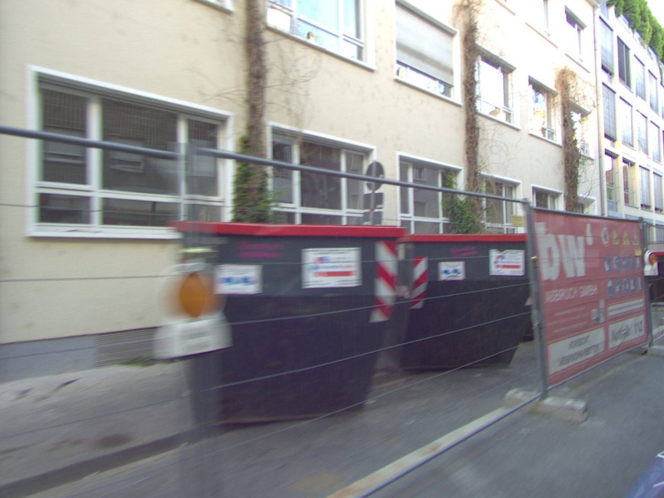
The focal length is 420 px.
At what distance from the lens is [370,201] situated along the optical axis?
29.4 ft

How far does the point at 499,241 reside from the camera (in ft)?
17.1

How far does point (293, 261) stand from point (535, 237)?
2576mm

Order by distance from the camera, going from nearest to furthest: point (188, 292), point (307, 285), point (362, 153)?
1. point (188, 292)
2. point (307, 285)
3. point (362, 153)

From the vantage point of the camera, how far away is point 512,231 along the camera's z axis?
5.20m

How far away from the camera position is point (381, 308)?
699 cm

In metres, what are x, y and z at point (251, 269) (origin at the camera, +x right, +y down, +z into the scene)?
(-0.62, 0.15, 3.27)

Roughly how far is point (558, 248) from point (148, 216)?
31.6ft

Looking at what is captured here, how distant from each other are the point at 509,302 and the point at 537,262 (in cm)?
137

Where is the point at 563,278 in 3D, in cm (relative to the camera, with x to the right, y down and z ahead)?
(250, 31, 460)

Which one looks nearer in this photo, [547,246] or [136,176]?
[547,246]

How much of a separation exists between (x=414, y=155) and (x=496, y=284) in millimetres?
6082

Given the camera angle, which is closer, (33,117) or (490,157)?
(33,117)

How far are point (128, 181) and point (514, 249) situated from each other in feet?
35.2

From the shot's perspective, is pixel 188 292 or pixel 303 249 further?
pixel 303 249

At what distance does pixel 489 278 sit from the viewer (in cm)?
519

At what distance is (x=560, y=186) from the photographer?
1664 cm

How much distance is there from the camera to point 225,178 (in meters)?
7.43

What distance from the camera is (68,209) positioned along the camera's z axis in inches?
522

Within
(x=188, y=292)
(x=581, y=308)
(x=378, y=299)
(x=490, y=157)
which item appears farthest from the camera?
(x=490, y=157)

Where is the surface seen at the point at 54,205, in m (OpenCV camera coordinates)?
(-8.54, -1.29, 13.01)

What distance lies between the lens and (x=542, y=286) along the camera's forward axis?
4198 millimetres

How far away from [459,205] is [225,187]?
23.3ft
